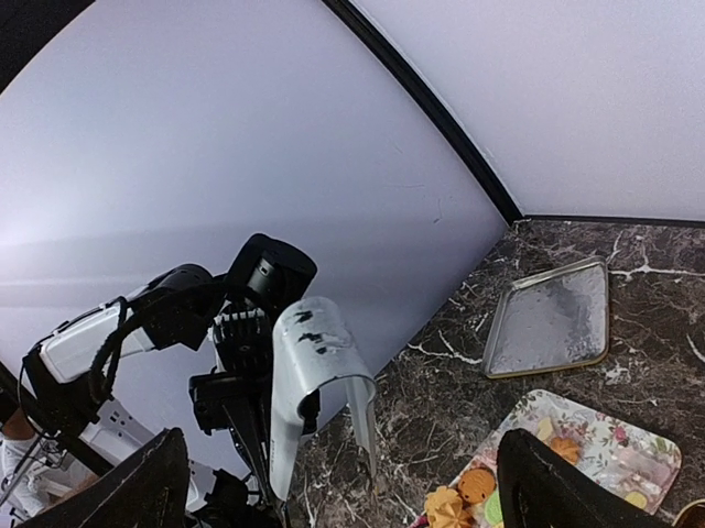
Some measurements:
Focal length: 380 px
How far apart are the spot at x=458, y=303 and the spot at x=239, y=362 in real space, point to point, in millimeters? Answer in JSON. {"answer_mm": 495}
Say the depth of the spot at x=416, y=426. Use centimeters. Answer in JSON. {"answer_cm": 50.7}
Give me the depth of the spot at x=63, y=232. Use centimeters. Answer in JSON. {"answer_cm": 55.9}
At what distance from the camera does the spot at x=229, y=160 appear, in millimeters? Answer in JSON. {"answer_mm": 630}
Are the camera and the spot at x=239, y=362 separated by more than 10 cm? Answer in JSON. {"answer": true}
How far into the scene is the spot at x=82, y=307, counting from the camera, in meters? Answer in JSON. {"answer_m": 0.581}
